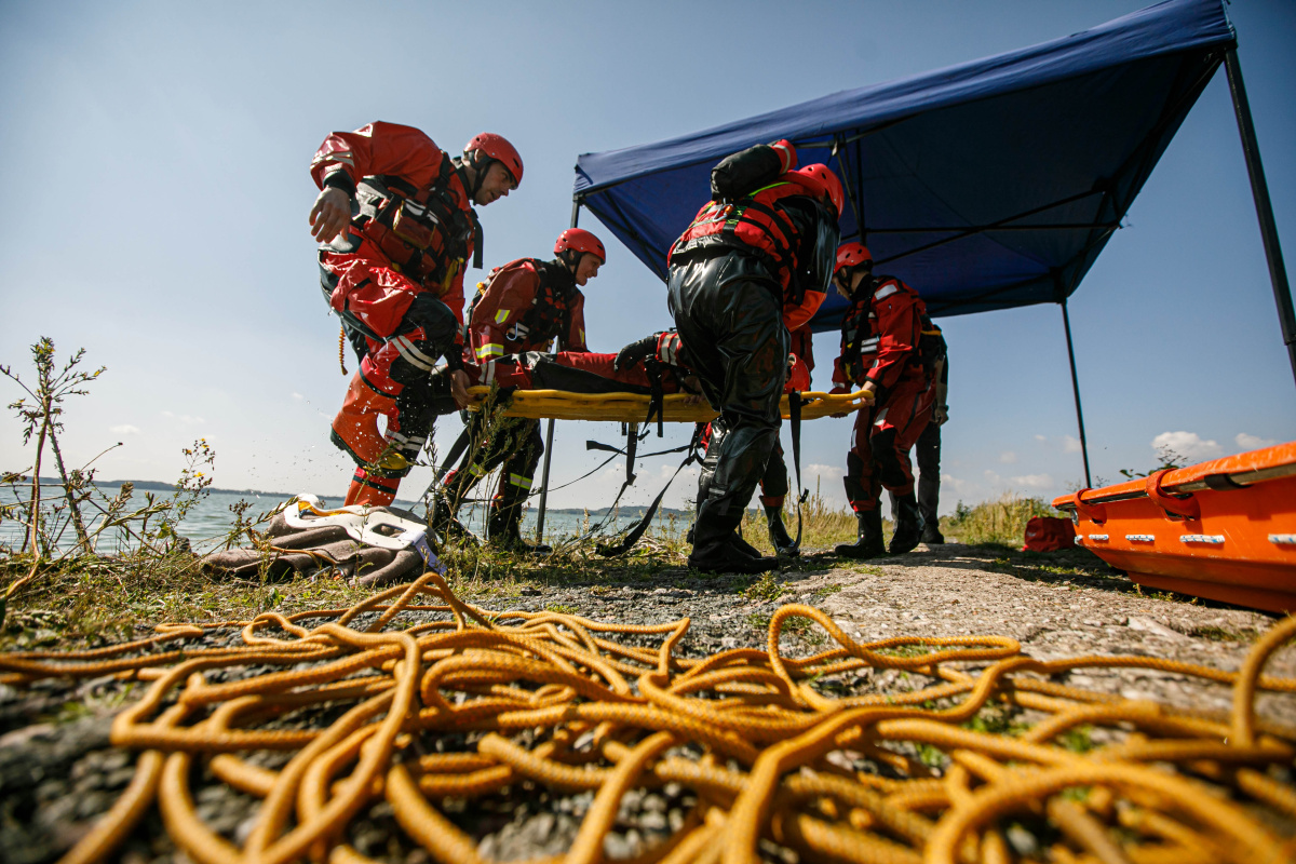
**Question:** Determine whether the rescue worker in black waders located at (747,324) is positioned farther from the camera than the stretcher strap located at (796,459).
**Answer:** no

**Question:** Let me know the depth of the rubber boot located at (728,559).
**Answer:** From where the picture was taken, the rubber boot located at (728,559) is about 6.4ft away.

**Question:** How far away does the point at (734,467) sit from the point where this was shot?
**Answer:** Relative to the camera, the point at (734,467) sits at a depth of 6.1ft.

